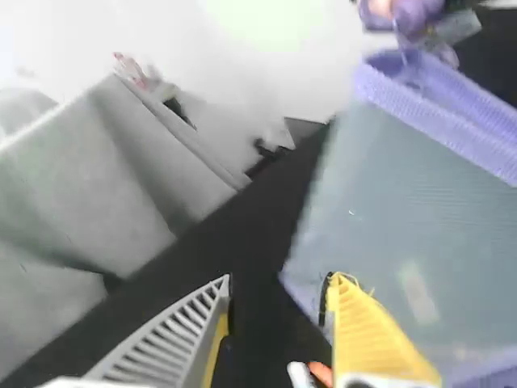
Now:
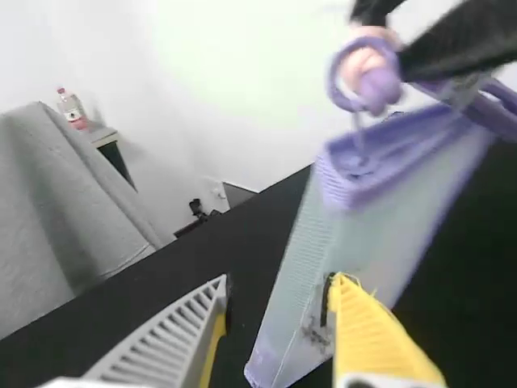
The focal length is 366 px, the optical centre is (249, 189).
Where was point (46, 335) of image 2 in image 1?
[165, 266]
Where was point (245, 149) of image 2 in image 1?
[303, 80]
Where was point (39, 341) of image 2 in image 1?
[161, 271]
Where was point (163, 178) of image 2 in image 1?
[226, 123]
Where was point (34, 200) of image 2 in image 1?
[128, 160]
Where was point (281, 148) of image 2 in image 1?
[340, 71]
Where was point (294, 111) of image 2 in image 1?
[349, 29]
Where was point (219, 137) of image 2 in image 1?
[274, 71]
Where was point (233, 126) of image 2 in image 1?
[287, 57]
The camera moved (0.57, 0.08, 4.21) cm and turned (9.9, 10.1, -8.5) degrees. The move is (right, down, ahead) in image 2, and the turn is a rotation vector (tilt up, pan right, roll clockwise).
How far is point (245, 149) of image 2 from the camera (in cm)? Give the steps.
In image 1: (303, 80)
Lens distortion: small
With the camera's turn undone = (303, 80) rotated by (-9.9, -10.1, 8.5) degrees = (248, 151)
Parallax in x = 248 - 245 = 3 px, too small to triangulate
Estimated depth ~ 147.8 cm
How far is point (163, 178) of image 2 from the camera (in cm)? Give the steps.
In image 1: (226, 123)
Lens distortion: small
With the camera's turn undone = (226, 123) rotated by (-9.9, -10.1, 8.5) degrees = (166, 179)
Parallax in x = 166 - 163 = 3 px, too small to triangulate
Estimated depth ~ 194.5 cm
